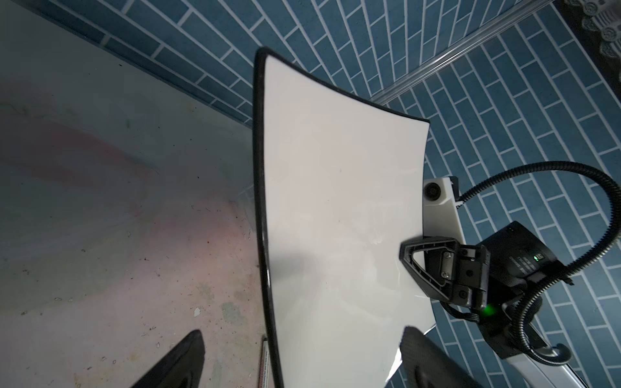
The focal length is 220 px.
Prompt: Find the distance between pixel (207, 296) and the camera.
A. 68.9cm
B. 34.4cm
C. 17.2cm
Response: B

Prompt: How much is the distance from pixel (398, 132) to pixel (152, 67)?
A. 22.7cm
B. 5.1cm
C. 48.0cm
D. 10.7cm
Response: C

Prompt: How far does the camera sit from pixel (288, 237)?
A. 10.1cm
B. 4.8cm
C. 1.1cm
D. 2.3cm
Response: A

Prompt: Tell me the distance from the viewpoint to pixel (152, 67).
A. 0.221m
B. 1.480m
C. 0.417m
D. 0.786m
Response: C

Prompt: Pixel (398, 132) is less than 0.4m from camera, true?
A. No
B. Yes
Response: B

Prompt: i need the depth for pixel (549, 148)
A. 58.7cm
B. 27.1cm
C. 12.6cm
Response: A

